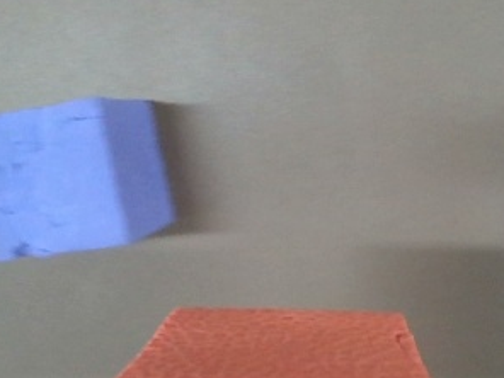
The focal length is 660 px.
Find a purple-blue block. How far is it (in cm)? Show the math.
Position in the image: (67, 176)
Opposite edges: (51, 106), (81, 250)
Apparent size = sqrt((81 - 51)^2 + (250 - 106)^2) = 147 px
Actual size ≈ 5.7 cm
Distance = focal length * actual size / apparent size = 660 * 5.7 / 147 = 25.6 cm
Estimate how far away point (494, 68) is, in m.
0.29
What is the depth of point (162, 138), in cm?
31.2
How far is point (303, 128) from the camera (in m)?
0.30
